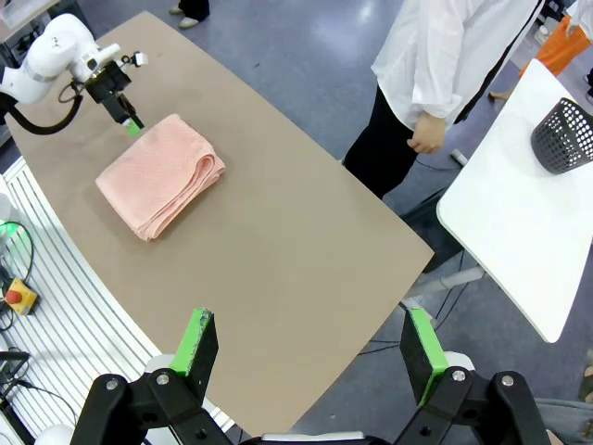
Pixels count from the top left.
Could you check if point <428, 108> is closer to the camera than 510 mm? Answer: no
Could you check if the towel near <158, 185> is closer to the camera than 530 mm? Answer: no
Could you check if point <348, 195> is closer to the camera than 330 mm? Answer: no
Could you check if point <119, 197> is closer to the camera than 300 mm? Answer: no
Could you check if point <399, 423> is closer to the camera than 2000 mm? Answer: yes
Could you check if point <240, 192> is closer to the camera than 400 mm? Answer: no
